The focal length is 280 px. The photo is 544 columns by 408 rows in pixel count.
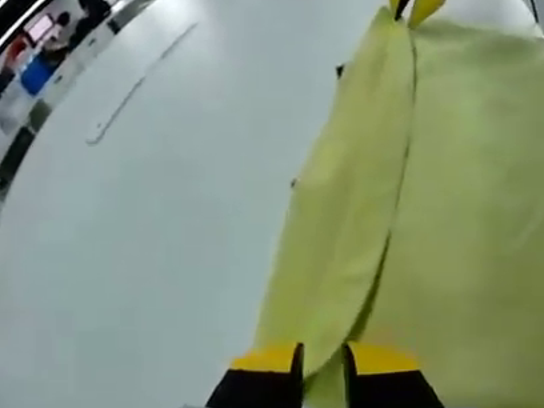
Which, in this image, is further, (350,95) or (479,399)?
(350,95)

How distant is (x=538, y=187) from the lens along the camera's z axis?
0.384 ft

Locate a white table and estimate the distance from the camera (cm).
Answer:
(123, 258), 22.5 cm

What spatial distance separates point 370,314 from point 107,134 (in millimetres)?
406

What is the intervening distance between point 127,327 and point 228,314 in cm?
10.0

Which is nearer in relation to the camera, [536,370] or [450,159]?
[536,370]

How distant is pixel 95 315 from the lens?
212 mm

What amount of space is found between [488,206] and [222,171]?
0.628 feet

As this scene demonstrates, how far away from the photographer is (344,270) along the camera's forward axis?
0.144 meters

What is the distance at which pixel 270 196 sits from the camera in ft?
0.638

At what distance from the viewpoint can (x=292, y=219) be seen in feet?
0.557

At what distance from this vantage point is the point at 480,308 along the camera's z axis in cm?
10.7

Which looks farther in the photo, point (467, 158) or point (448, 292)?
point (467, 158)

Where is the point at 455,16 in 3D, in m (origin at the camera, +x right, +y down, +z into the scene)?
(0.204, -0.234, 0.230)

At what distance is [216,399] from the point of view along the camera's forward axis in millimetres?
68

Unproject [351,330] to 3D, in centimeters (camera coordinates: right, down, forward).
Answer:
(3.9, 6.4, 13.0)

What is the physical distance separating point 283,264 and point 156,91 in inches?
12.63

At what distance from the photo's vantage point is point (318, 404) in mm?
120

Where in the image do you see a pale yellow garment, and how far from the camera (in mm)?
[483, 219], 127 mm
